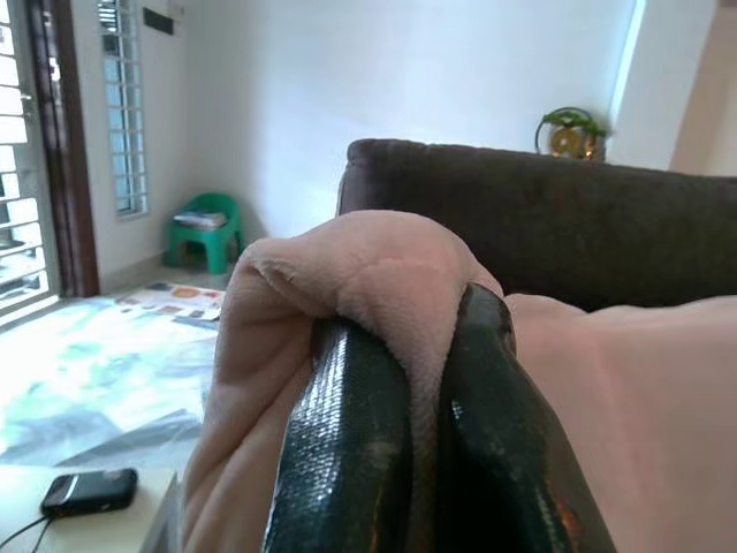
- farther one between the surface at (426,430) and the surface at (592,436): The surface at (592,436).
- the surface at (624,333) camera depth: 11.5 centimeters.
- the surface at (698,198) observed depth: 68.8 centimeters.
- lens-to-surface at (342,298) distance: 7.0 centimeters.
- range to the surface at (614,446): 9.3 centimeters.
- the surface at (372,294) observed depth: 6.7 centimeters.
